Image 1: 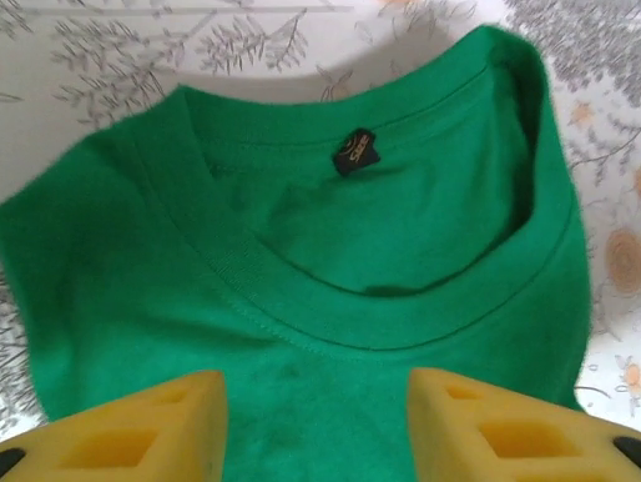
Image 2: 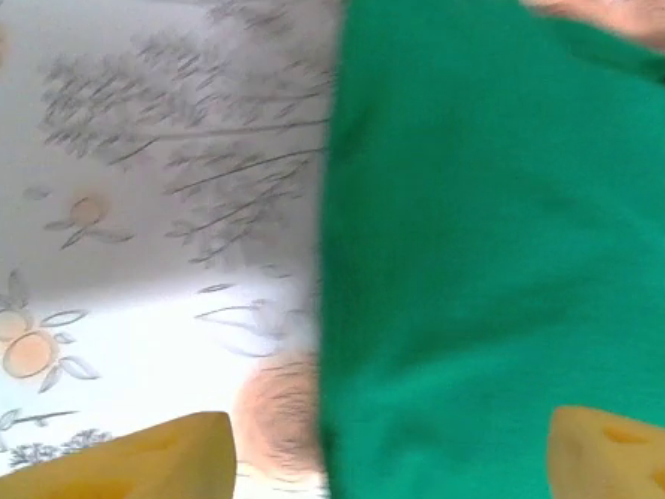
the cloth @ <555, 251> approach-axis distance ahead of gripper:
2.7 inches
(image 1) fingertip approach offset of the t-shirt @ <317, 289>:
2.7 inches
